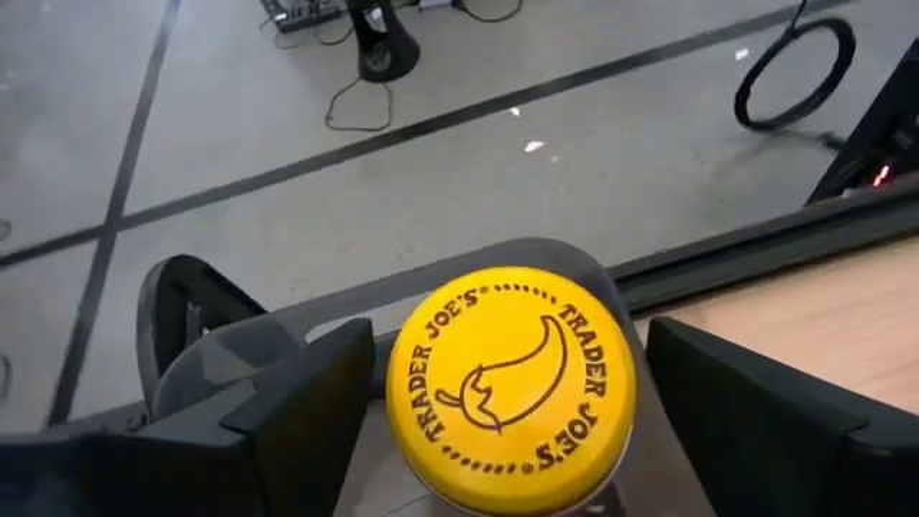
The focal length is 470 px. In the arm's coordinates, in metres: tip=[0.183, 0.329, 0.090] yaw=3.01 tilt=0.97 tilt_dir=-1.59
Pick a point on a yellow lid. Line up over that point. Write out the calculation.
Yellow lid: pixel (511, 381)
Going straight down, the gripper lands at: (506, 344)
Offset right in the image ~ 0.002 m
Offset up in the image ~ -0.017 m
Image right, in the arm's axes = (cos(yaw), sin(yaw)) = (cos(3.01), sin(3.01)) = (-0.991, 0.131)
Image up, in the arm's axes = (-sin(yaw), cos(yaw)) = (-0.131, -0.991)
Move = offset right * image right + offset up * image up = 0.002 * (-0.991, 0.131) + (-0.017) * (-0.131, -0.991) = (0.000, 0.017) m
Target = tip + move = (0.183, 0.329) + (0.000, 0.017) = (0.183, 0.346) m
Length of the move = sqrt(0.000**2 + 0.017**2) = 0.017 m
Lined up to begin with (within 0.02 m)? 0.017 < 0.02, so yes
